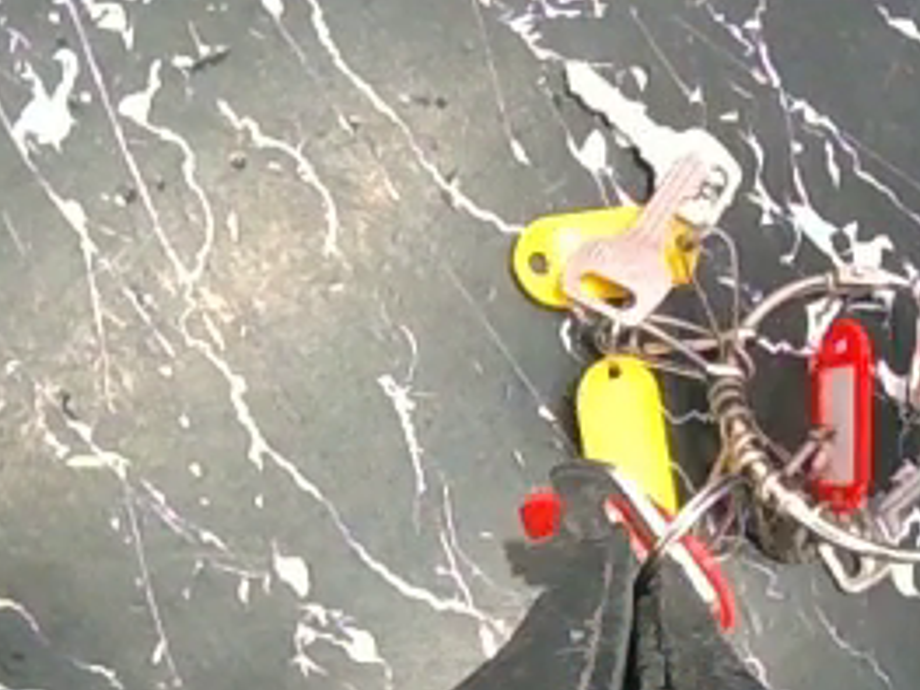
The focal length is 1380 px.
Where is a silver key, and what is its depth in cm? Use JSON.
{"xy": [659, 148], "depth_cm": 34.8}
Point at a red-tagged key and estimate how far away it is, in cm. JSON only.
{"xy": [848, 352], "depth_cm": 35.5}
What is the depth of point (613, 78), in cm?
34.4
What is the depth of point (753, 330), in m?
0.35
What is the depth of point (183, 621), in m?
0.29
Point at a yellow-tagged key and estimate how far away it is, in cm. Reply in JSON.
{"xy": [620, 404], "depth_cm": 32.9}
